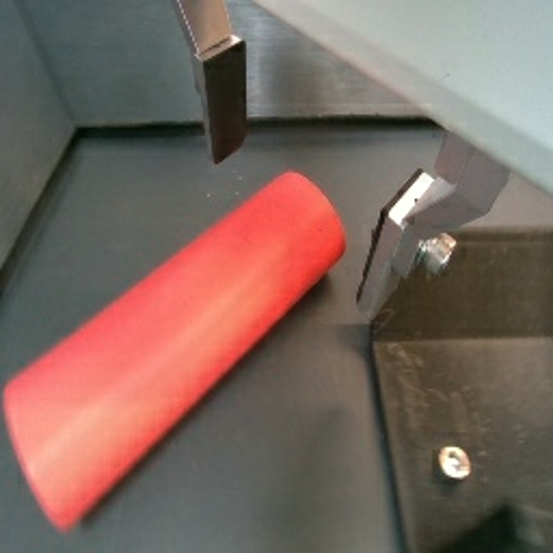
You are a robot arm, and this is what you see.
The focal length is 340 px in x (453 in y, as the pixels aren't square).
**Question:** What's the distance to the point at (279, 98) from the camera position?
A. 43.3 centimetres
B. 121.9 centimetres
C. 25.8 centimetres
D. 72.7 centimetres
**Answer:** C.

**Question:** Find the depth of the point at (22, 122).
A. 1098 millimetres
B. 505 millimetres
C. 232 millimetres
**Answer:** C.

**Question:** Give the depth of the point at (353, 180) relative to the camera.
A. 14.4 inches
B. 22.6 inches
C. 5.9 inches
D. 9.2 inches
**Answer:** D.

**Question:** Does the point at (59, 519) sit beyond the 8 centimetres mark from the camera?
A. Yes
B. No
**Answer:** A.

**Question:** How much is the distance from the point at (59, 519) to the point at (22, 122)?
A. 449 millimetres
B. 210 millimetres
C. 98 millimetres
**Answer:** B.

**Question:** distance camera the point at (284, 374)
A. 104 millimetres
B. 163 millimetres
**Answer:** B.

